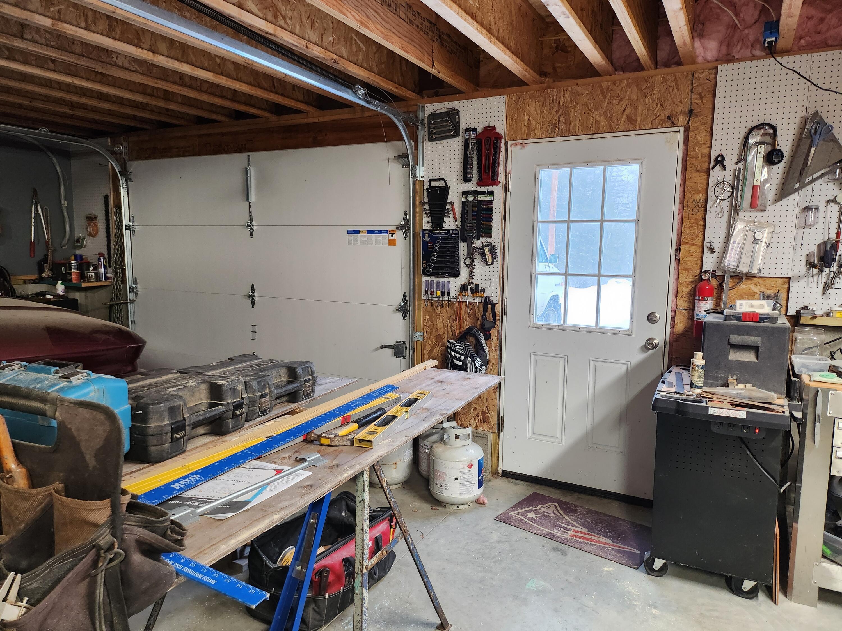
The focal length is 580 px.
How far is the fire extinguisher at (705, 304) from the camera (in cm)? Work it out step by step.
Opposite edges: (705, 270), (701, 336)
Actual size: about 34.1 cm
Size in pixels = sqrt((705 - 701)^2 + (336 - 270)^2) = 66 px
Depth = focal length * actual size / size in pixels = 580 * 34.1 / 66 = 299.7 cm
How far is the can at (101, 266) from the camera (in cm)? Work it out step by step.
Opposite edges: (101, 252), (102, 281)
Actual size: about 25.5 cm
Size in pixels = sqrt((102 - 101)^2 + (281 - 252)^2) = 29 px
Depth = focal length * actual size / size in pixels = 580 * 25.5 / 29 = 510.0 cm
